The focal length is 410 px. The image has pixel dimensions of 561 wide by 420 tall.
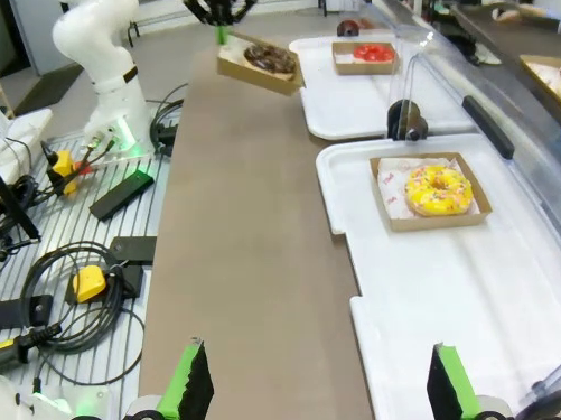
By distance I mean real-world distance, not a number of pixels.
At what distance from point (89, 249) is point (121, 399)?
1.013 feet

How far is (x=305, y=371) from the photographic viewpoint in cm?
39.3

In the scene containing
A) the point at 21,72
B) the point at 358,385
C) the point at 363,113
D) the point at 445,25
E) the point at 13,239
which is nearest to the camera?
the point at 358,385

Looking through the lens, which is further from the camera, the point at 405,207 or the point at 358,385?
the point at 405,207

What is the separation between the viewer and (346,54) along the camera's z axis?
91.5cm

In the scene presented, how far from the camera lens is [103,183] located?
0.915 m

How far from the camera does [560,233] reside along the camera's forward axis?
25.3 centimetres

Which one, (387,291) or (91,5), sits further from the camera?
(91,5)

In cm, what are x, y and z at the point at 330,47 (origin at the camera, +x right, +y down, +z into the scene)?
(12.1, -40.6, 95.4)

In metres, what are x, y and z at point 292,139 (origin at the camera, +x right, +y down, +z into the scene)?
(0.021, -0.122, 0.694)

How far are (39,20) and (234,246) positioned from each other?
435.9 cm

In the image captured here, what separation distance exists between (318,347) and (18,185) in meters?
0.869

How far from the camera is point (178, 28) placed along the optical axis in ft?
13.412

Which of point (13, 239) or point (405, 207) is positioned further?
point (13, 239)

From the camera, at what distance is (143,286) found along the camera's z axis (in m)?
0.677

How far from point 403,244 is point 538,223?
20.9cm

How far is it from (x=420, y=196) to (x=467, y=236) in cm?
8.2

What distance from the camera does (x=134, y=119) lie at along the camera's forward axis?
953mm

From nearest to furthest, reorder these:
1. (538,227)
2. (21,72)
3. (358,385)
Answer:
(358,385) < (538,227) < (21,72)

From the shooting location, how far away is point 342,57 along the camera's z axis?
0.903m

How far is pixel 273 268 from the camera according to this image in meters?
0.496

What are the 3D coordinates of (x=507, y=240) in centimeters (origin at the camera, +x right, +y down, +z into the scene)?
(30.0, 3.6, 47.8)

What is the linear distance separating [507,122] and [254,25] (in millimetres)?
3891
